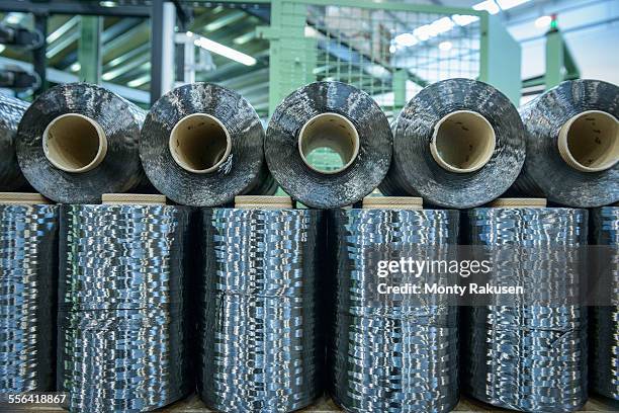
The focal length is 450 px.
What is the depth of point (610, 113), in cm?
52.5
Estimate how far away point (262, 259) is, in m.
0.467
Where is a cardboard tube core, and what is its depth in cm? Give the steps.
Position in the image: (462, 142)
Opposite edges: (432, 154), (494, 130)
Size in pixels = sqrt((494 - 432)**2 + (154 - 130)**2) = 66 px
Real size ~ 8.7 cm
Depth = focal length * real size / size in pixels = 450 * 8.7 / 66 = 59.3 cm
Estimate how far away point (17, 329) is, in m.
0.487
